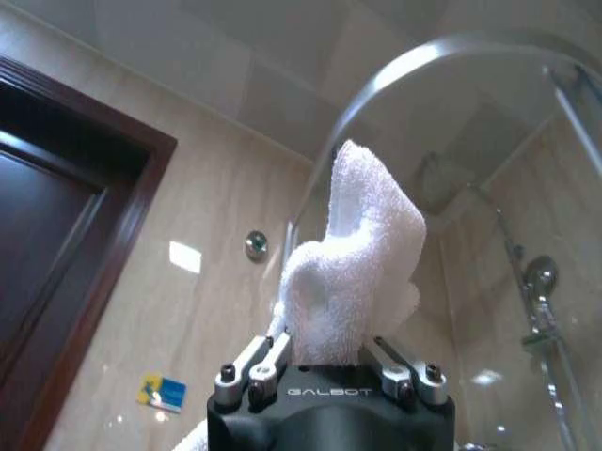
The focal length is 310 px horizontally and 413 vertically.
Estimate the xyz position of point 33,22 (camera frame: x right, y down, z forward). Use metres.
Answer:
(-1.117, -0.652, 1.270)

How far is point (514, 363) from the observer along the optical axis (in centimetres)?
110.5

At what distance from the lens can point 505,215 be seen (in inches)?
50.85

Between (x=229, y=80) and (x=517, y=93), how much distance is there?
1.145 m

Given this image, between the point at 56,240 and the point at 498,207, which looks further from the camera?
the point at 498,207

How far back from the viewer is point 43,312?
93.4 centimetres

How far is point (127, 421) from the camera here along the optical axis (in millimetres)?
823

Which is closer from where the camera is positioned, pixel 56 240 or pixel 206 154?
pixel 56 240

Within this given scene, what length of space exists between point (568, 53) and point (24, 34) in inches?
73.11

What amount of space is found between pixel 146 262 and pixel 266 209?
0.493 meters

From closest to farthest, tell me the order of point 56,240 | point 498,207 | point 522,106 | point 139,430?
point 139,430, point 56,240, point 522,106, point 498,207

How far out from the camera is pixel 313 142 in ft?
4.742

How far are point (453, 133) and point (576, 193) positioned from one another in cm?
44.4

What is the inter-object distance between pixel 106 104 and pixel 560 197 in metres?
1.744

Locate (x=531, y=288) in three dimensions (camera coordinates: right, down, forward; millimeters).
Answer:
(838, 158, 1104)

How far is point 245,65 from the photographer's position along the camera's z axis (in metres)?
1.267

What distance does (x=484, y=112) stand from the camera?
1.214 meters

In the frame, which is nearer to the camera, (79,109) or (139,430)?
(139,430)

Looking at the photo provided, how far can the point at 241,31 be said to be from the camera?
1.185 metres

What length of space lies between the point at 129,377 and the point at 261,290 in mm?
456

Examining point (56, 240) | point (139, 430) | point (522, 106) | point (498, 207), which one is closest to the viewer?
point (139, 430)

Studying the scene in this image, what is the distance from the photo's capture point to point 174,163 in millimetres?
1236

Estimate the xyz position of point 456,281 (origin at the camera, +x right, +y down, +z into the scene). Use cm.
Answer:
(74.8, 18.3, 147.4)
